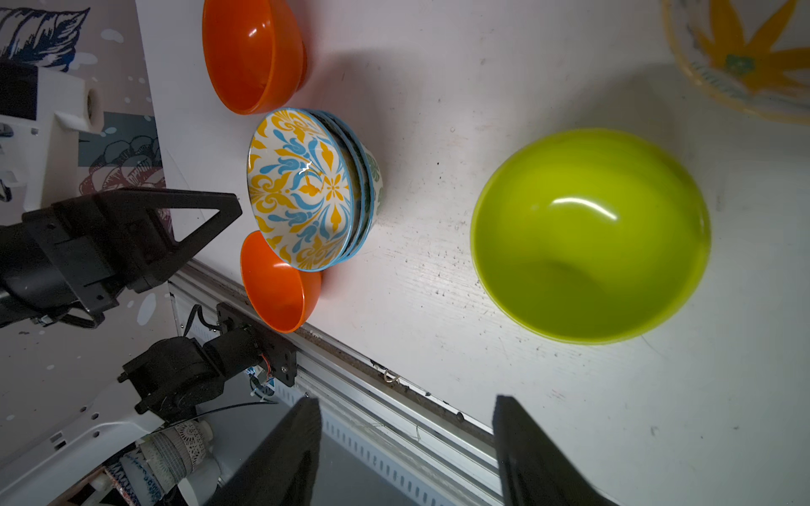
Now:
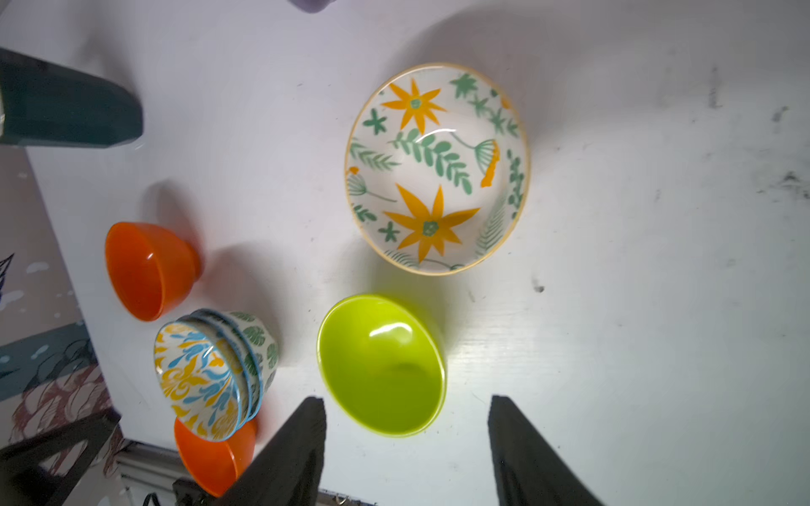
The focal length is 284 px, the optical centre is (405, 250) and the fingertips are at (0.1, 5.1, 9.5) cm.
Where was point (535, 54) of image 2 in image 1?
out of view
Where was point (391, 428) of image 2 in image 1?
[533, 322]
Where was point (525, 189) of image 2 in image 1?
out of view
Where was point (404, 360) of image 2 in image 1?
[567, 261]
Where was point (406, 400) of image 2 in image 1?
[562, 306]
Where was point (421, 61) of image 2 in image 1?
out of view
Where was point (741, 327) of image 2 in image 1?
out of view
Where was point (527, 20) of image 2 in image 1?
out of view
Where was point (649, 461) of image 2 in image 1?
out of view
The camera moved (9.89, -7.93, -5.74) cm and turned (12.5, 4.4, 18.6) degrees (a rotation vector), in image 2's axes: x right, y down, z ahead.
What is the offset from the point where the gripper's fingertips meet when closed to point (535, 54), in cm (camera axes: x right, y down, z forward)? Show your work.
Same point in image 1: out of view, so can't triangulate
Depth by eye ≈ 19.2 cm
Right of the camera ≈ 8.8 cm
Down from the camera ≈ -12.4 cm
From the fingertips = (right, down, depth) - fingertips = (8.8, -12.4, 19.2) - (0.1, 5.1, 9.5) = (8.7, -17.5, 9.7) cm
Would closing now pinch that exact spot? no
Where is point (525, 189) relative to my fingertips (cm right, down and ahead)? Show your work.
Same point in image 1: out of view, so can't triangulate
Depth by eye ≈ 16.8 cm
Right of the camera ≈ 7.1 cm
Down from the camera ≈ -3.4 cm
From the fingertips = (right, down, depth) - fingertips = (7.1, -3.4, 16.8) - (0.1, 5.1, 9.5) = (7.0, -8.5, 7.3) cm
Would closing now pinch that exact spot? no
